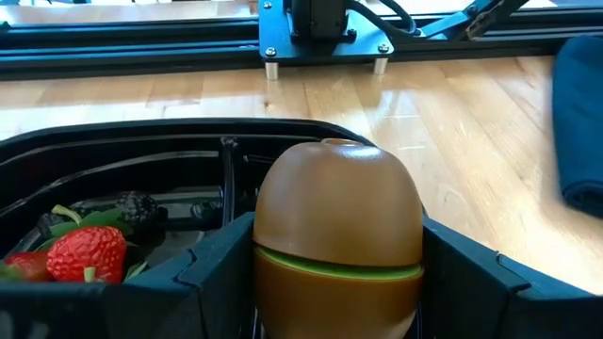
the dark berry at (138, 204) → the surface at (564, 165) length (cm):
28.2
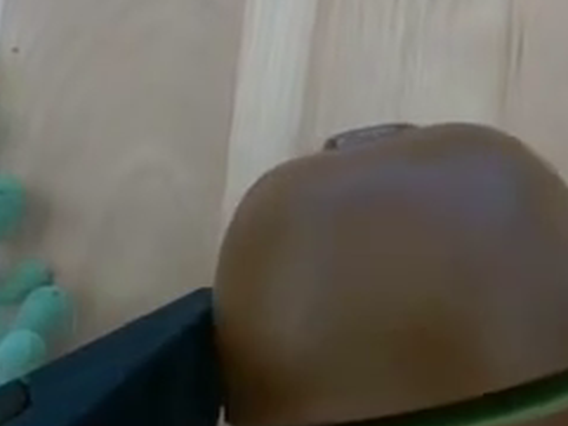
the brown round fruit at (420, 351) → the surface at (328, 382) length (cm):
1.1
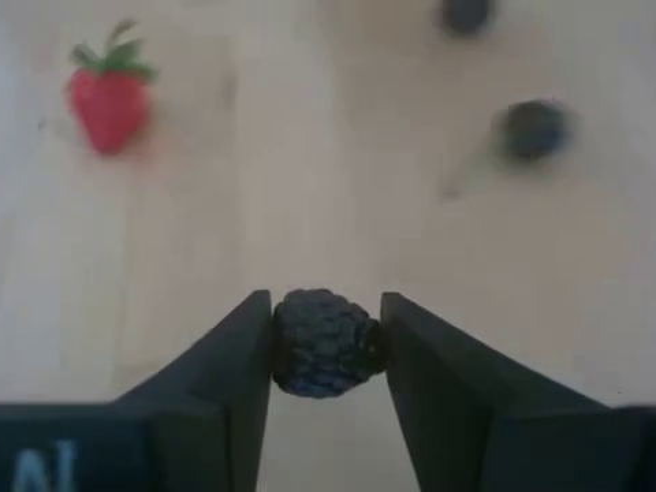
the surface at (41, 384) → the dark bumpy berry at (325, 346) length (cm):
10.8
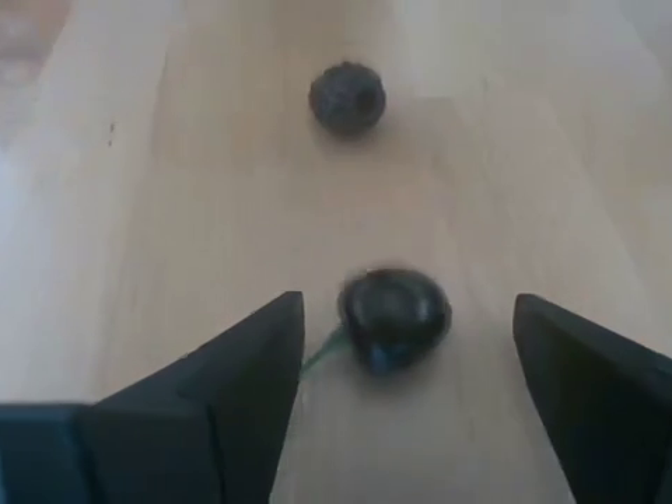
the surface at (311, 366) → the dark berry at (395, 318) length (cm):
2.5
